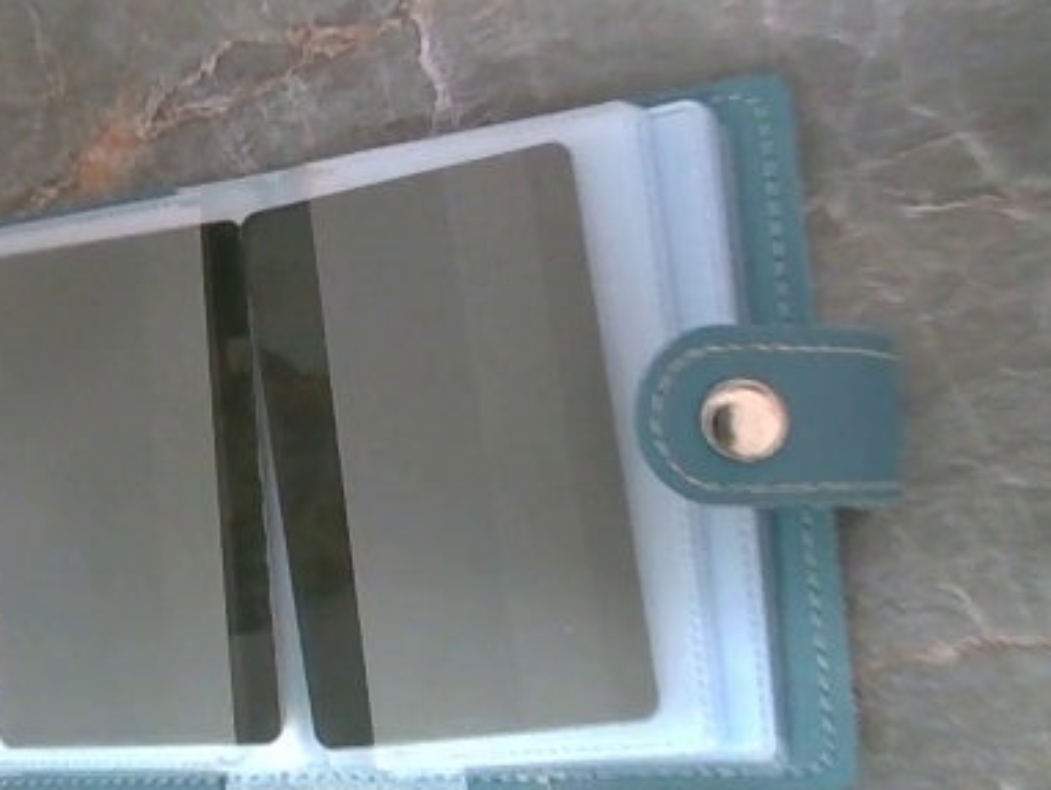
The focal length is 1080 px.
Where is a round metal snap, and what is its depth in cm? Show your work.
Location: (746, 419)
Edge pixels: (702, 421), (788, 421)
Size in pixels = 788 − 702 = 86 px
Actual size ≈ 1.0 cm
Distance from the camera = focal length × actual size / size in pixels = 1080 × 1.0 / 86 = 12.6 cm
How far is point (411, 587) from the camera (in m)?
0.17
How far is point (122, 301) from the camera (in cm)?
18.2
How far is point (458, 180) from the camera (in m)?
0.16
